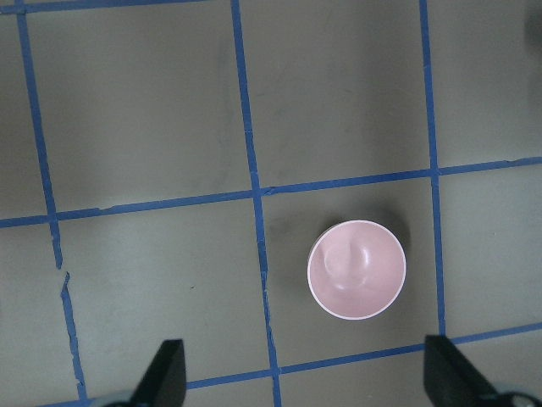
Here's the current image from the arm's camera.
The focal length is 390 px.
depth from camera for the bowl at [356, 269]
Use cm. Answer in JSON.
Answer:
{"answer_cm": 51.2}
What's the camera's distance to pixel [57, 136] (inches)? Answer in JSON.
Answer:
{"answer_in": 17.9}
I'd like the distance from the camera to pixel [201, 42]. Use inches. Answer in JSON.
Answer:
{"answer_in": 18.3}
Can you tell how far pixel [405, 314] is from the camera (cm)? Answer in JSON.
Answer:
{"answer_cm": 53.1}
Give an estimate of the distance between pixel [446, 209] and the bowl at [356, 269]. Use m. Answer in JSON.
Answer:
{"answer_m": 0.145}
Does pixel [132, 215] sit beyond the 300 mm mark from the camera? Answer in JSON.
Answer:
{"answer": true}
